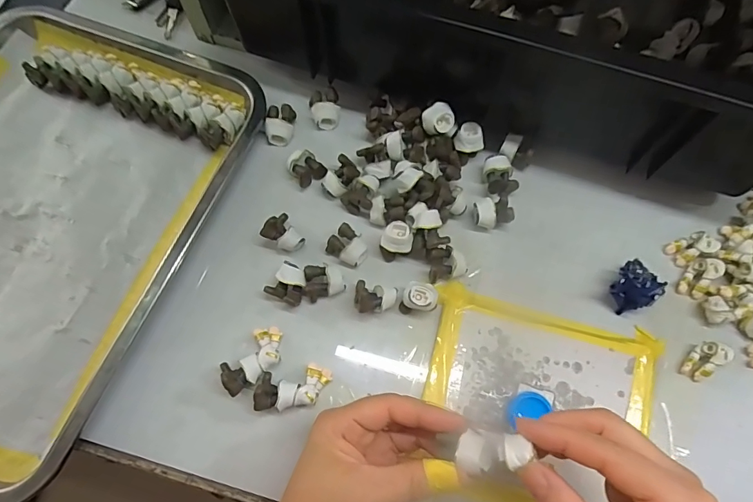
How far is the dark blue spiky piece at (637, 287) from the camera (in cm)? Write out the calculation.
Edges: (650, 271), (615, 313)
Real size ≈ 3.9 cm
Size in pixels = sqrt((650 - 615)^2 + (313 - 271)^2) = 55 px
Focal length ≈ 420 px
Depth = focal length * real size / size in pixels = 420 * 3.9 / 55 = 29.8 cm
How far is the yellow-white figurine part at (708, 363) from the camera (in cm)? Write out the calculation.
Edges: (682, 374), (724, 344)
Real size ≈ 3.5 cm
Size in pixels = sqrt((724 - 682)^2 + (374 - 344)^2) = 52 px
Depth = focal length * real size / size in pixels = 420 * 3.5 / 52 = 28.3 cm
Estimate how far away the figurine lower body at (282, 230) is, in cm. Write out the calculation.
Edges: (269, 217), (293, 251)
Real size ≈ 3.1 cm
Size in pixels = sqrt((293 - 269)^2 + (251 - 217)^2) = 42 px
Depth = focal length * real size / size in pixels = 420 * 3.1 / 42 = 31.0 cm
